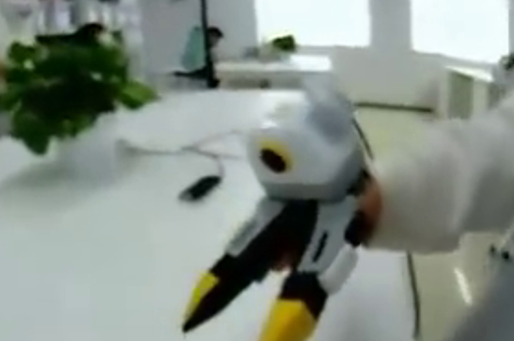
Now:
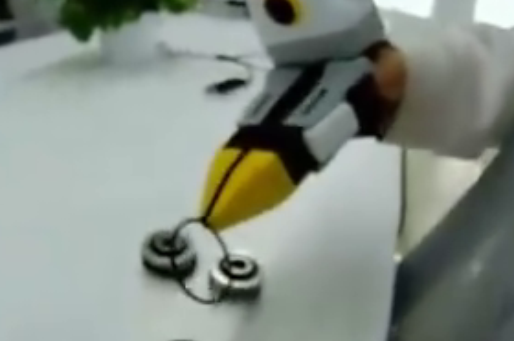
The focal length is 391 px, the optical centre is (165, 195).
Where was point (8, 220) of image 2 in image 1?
out of view
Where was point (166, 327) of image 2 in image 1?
out of view
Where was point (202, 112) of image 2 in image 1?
[178, 224]
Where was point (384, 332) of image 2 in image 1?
out of view
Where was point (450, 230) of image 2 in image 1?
[473, 334]
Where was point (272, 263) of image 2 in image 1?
out of view
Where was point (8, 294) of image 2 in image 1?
out of view
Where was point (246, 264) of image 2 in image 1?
out of view
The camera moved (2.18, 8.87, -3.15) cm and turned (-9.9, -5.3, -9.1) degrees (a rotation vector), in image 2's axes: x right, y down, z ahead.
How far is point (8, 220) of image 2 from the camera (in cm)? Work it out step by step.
Same point in image 1: out of view, so can't triangulate
Depth by eye: about 35.0 cm
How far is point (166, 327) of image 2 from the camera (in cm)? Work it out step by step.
Same point in image 1: out of view, so can't triangulate
Depth by eye: about 25.4 cm
